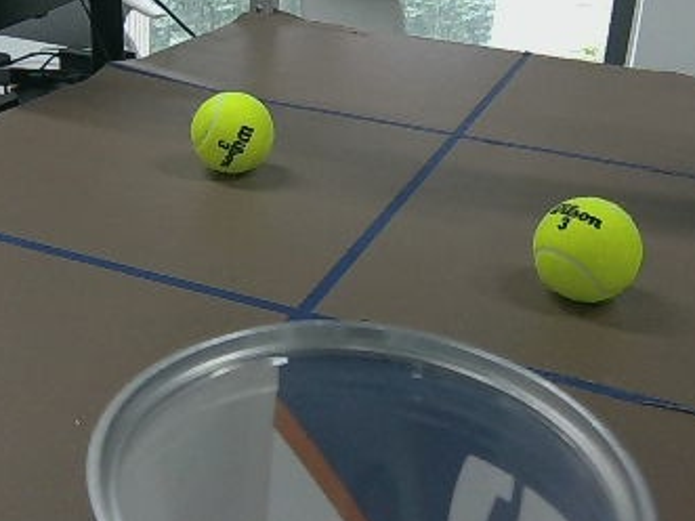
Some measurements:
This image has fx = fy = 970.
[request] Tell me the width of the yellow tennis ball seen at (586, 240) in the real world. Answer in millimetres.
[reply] 67mm
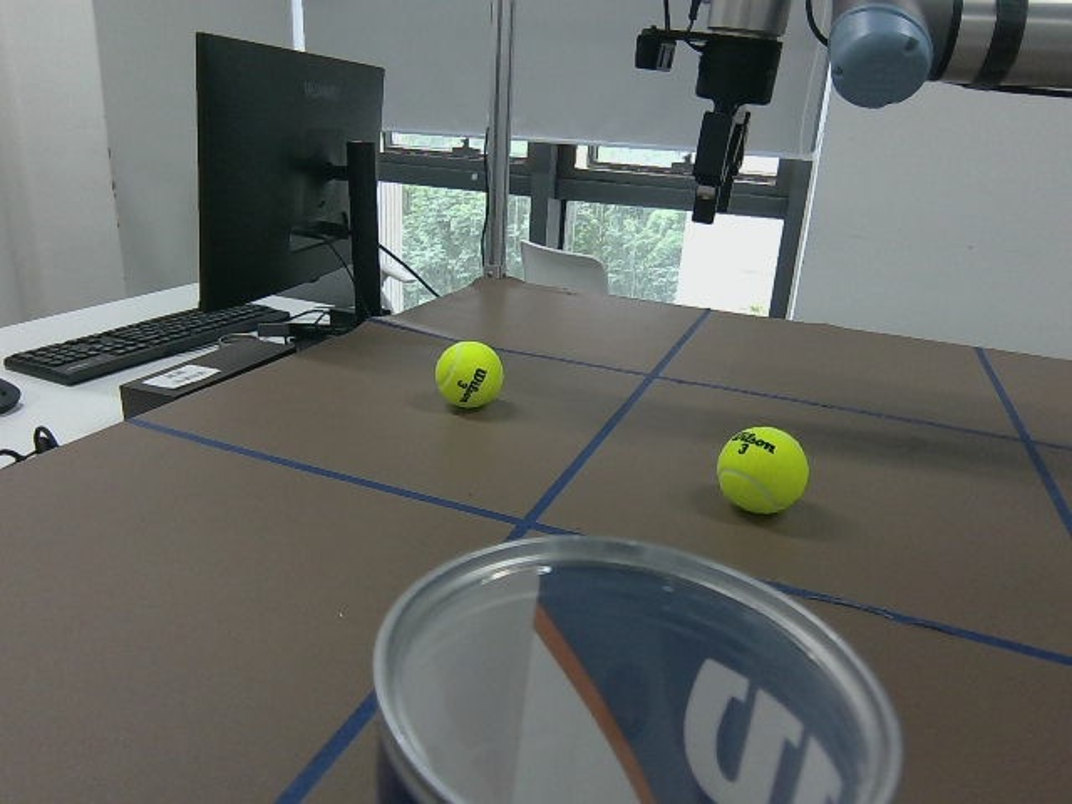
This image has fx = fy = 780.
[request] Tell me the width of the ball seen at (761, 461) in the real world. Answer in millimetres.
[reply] 68mm
